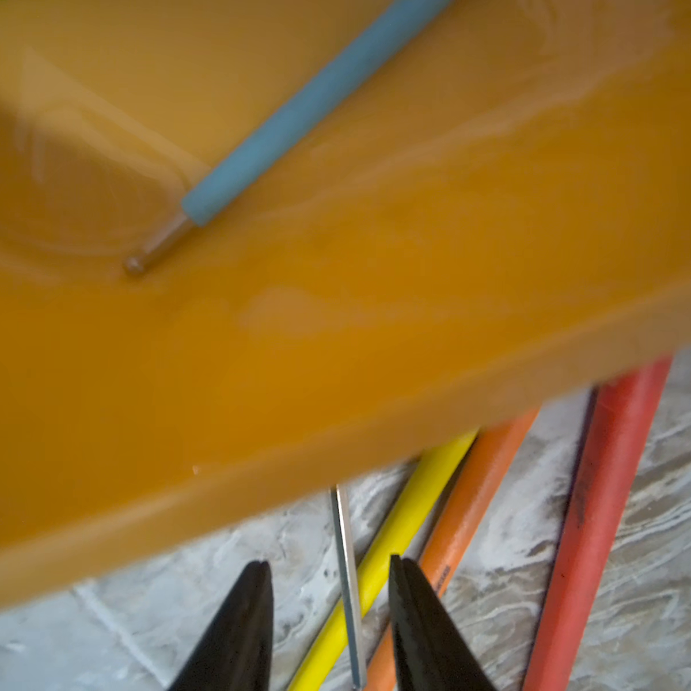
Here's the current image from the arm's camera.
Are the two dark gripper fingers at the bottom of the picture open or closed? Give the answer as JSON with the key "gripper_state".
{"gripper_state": "open"}
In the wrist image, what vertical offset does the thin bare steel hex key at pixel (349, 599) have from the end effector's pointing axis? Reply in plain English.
The end-effector-frame vertical offset from the gripper line to the thin bare steel hex key at pixel (349, 599) comes out to 31 mm down.
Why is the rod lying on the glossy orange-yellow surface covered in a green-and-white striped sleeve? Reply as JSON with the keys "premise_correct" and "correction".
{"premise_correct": false, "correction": "The sleeve is plain blue, not green-and-white striped."}
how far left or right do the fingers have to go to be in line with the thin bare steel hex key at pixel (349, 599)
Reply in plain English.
Measured sideways from the fingers, the position of the thin bare steel hex key at pixel (349, 599) is 5 mm right.
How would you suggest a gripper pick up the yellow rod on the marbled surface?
Pinch it across its narrow width.
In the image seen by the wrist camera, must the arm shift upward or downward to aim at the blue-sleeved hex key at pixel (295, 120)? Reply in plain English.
As shown by the wrist cam, the gripper reaches the blue-sleeved hex key at pixel (295, 120) in aim by moving up.
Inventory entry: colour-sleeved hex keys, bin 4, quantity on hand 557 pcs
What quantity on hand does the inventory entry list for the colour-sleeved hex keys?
The entry lists 557 pcs on hand.
